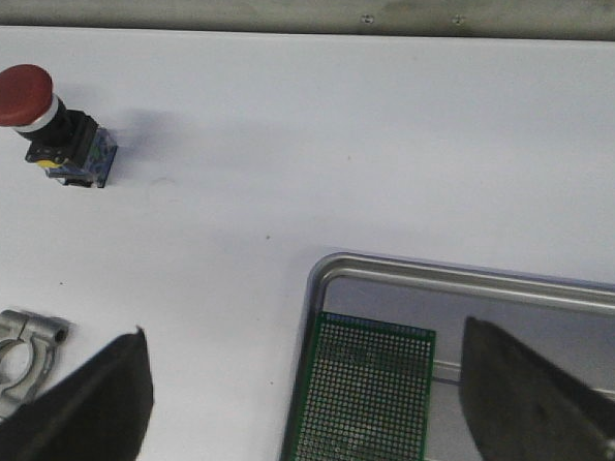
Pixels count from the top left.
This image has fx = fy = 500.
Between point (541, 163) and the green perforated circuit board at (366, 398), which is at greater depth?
point (541, 163)
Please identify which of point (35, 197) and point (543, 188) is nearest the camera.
point (543, 188)
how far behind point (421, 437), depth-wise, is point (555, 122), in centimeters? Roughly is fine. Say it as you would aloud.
six centimetres
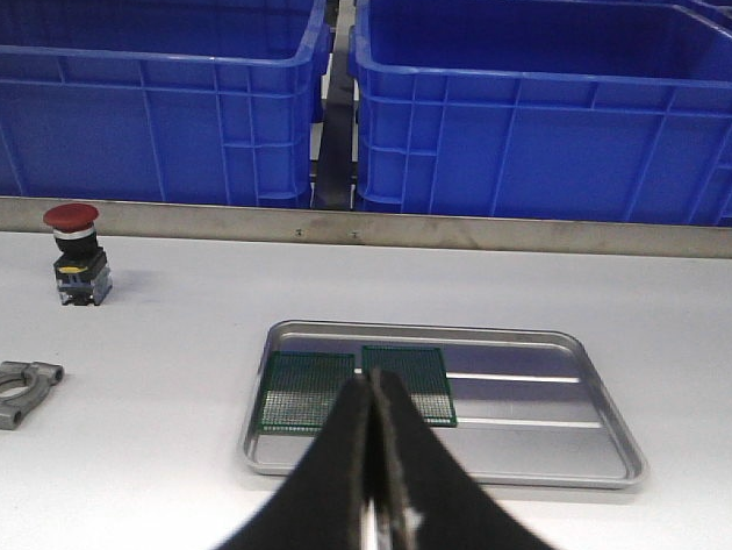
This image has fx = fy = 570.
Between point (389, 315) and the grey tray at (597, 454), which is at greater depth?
point (389, 315)
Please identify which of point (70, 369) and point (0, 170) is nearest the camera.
point (70, 369)
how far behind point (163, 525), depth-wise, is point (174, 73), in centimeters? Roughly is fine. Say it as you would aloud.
nineteen centimetres
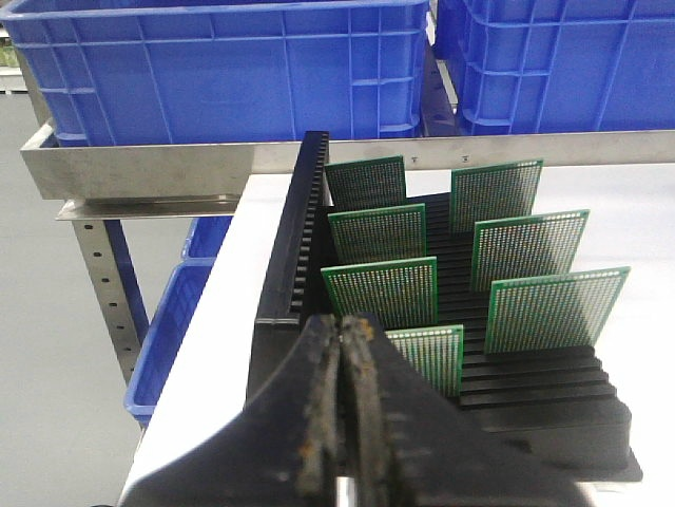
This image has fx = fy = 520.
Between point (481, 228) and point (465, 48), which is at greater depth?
point (465, 48)
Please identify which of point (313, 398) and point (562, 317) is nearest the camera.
point (313, 398)
